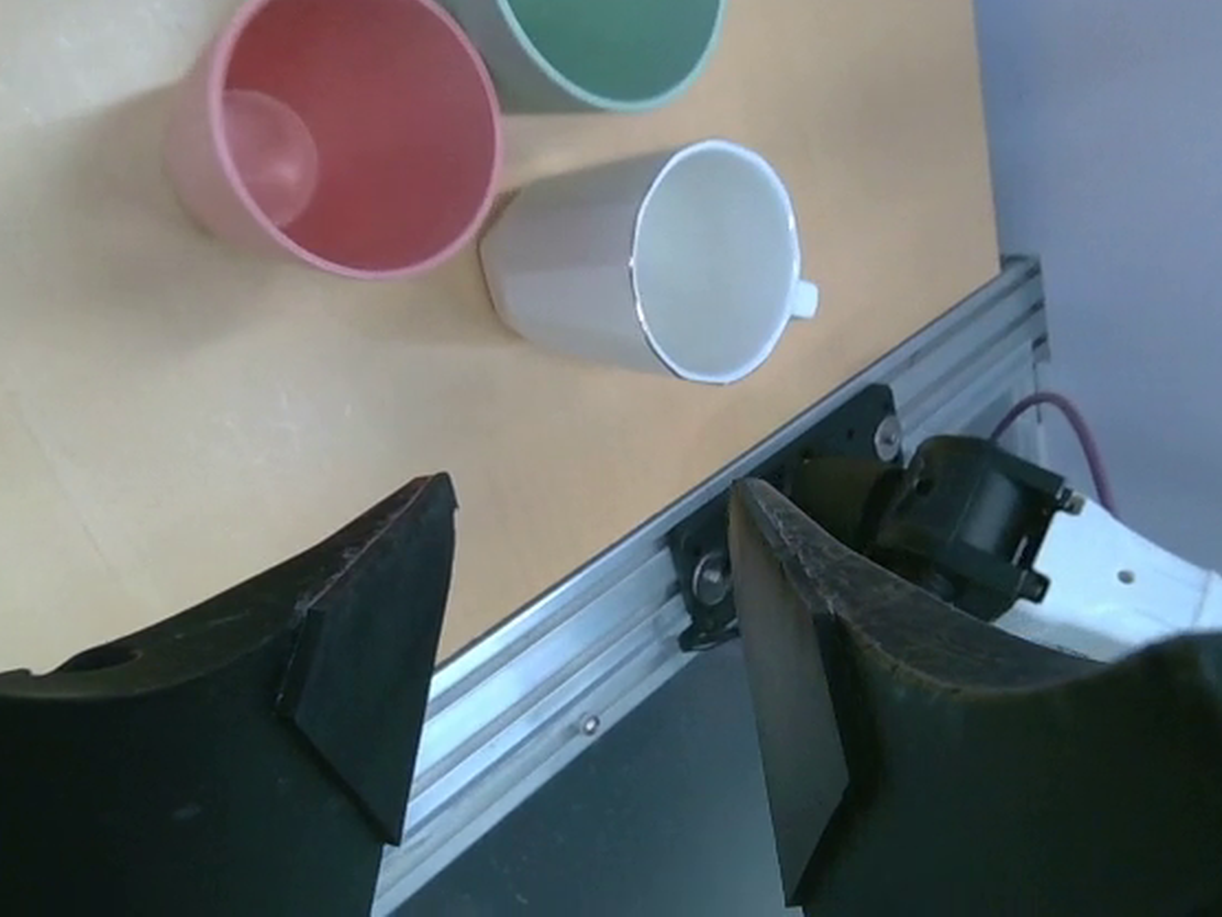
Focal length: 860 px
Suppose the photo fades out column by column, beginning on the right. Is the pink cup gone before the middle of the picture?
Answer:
no
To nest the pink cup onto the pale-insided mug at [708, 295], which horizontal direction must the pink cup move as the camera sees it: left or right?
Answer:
right
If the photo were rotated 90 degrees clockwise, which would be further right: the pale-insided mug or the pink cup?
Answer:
the pink cup
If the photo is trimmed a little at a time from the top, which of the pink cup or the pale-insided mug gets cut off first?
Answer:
the pink cup
